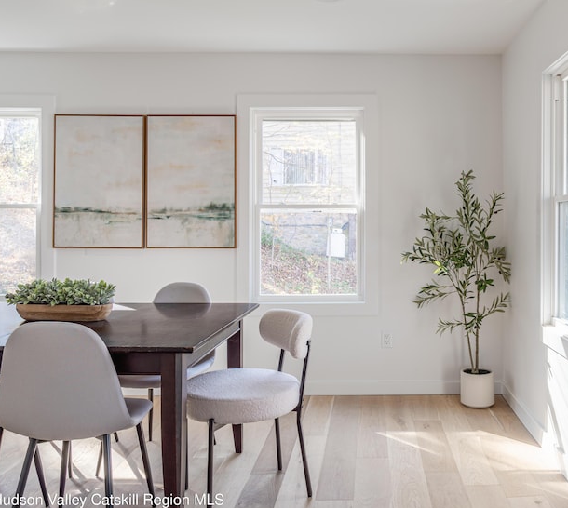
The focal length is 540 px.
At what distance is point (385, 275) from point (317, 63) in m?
1.63

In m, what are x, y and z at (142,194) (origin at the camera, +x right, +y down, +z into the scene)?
(-1.02, -0.43, 3.93)

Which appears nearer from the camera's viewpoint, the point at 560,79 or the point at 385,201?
the point at 560,79

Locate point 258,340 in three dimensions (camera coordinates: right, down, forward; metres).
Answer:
(-0.19, 0.64, 3.98)

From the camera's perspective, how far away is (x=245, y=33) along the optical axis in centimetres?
357

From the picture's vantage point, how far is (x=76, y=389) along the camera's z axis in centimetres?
173

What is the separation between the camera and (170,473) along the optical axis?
1.77 meters

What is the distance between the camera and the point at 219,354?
13.2ft

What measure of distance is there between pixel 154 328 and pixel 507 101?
2946 millimetres

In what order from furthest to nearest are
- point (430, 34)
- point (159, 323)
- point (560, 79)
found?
point (430, 34) > point (560, 79) > point (159, 323)

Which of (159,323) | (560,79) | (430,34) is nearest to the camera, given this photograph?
(159,323)

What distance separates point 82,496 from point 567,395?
91.1 inches

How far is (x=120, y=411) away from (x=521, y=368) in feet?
8.66

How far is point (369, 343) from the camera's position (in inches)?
156

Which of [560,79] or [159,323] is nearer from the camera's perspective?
[159,323]

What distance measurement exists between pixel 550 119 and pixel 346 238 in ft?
5.25

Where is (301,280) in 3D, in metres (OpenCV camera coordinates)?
(0.13, 0.20, 4.06)

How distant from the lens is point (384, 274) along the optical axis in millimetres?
3938

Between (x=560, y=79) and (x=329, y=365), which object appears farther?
(x=329, y=365)

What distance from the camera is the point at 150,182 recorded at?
3934 millimetres

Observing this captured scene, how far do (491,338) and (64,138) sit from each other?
3.42 metres

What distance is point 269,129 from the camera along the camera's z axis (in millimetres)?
4066

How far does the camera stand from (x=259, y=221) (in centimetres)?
405
